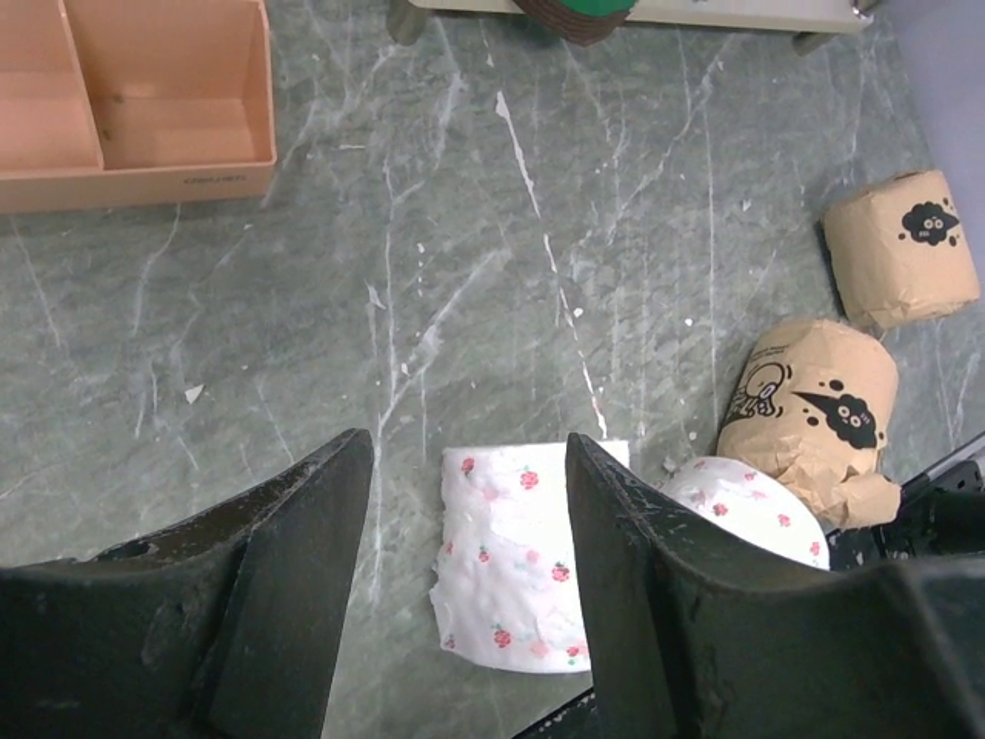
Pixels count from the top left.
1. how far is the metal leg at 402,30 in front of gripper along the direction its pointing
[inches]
14 in
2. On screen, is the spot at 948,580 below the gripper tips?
yes
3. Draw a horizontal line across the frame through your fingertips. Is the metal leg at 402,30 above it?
yes
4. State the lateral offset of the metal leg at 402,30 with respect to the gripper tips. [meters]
left by 0.07 m
